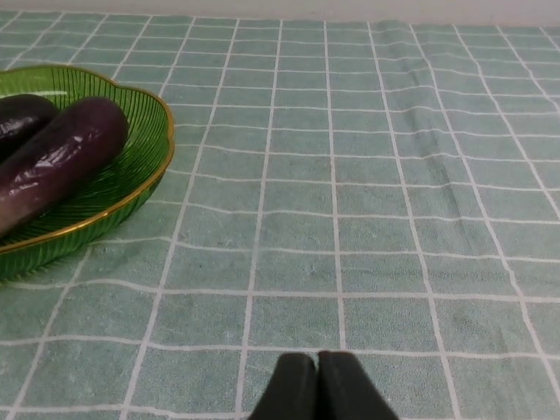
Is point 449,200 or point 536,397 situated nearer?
point 536,397

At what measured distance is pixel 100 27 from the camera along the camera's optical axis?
2.356 feet

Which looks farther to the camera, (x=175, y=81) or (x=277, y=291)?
(x=175, y=81)

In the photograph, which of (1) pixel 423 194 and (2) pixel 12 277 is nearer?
(2) pixel 12 277

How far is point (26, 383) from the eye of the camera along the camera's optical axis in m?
0.300

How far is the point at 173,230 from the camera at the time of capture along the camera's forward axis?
40.3cm

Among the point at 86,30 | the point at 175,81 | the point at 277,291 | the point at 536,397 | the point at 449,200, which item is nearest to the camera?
the point at 536,397

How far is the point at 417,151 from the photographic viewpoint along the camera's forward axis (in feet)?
1.623

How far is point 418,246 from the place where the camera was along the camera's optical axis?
39.3cm

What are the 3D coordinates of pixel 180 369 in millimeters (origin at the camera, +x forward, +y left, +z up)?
(308, 47, -75)

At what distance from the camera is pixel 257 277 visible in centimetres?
36.7

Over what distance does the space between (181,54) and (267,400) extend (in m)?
0.594

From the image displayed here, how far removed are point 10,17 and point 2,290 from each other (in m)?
0.485

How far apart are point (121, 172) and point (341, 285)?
0.570ft

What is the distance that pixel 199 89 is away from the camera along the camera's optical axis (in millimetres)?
585

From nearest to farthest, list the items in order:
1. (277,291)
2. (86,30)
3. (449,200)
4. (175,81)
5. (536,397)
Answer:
1. (536,397)
2. (277,291)
3. (449,200)
4. (175,81)
5. (86,30)

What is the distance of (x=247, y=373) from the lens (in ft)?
1.008

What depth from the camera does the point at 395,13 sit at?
29.54 inches

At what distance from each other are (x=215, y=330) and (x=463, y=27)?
1.772 ft

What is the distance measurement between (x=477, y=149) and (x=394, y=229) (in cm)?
13.3

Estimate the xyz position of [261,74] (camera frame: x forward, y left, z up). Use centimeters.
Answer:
(61.7, 1.7, 12.6)

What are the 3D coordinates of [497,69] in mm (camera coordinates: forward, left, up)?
(637, -210, 135)

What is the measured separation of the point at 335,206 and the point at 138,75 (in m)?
0.271
